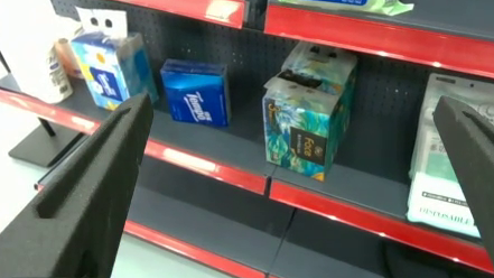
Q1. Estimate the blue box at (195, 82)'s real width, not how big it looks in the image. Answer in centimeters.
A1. 14.5 cm

